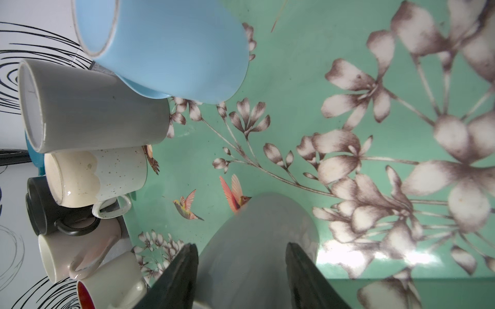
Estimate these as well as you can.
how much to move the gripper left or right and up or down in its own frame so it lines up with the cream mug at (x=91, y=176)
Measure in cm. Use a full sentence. Aligning the claw with the cream mug at (x=91, y=176) in the gripper frame takes 18.4 centimeters to the left and 3.3 centimeters down.
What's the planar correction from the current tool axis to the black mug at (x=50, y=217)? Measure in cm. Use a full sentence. In gripper coordinates, pointing the fingers straight at the black mug at (x=50, y=217) calls for a shift of 28.7 centimeters to the left and 11.0 centimeters down.
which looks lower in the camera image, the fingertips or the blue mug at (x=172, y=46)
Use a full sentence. The fingertips are lower in the camera image.
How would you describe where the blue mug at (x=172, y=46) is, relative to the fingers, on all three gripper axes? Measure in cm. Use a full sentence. For the tool tip to get to the blue mug at (x=172, y=46), move it 3.9 centimeters to the left, 9.4 centimeters up and 5.5 centimeters forward.
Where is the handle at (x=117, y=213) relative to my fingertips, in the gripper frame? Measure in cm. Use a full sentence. The hand-frame displacement from the fingertips to the handle at (x=117, y=213) is 20.2 centimeters to the left, 12.2 centimeters down and 15.3 centimeters forward.
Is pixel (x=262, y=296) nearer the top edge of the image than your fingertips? No.
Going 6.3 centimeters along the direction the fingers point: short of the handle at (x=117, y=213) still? Yes
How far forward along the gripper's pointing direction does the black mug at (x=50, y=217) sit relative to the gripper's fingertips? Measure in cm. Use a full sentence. The approach depth from the fingertips to the black mug at (x=50, y=217) is about 13.4 centimeters.
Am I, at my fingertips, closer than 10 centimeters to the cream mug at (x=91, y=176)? No
